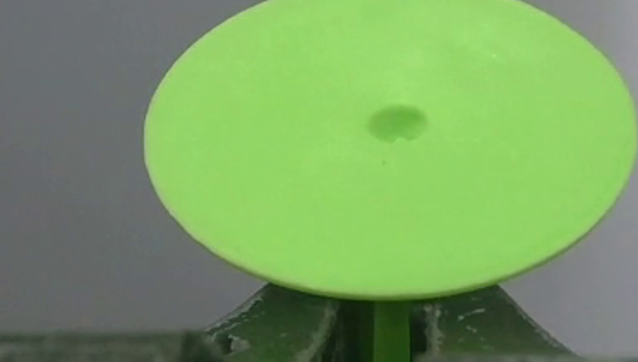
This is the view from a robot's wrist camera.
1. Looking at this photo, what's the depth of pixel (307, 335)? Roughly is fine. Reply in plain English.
Looks like 8 centimeters.
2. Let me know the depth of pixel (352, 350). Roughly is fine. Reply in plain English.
Around 8 centimeters.
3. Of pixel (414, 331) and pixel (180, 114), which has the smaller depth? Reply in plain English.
Going with pixel (414, 331).
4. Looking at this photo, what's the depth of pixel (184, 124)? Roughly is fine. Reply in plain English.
It's about 11 centimeters away.
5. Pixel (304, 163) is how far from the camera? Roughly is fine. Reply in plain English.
11 centimeters or so.
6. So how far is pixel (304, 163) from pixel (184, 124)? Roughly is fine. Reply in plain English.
Estimated: 2 centimeters.
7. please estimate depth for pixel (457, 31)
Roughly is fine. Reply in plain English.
It's roughly 12 centimeters from the lens.
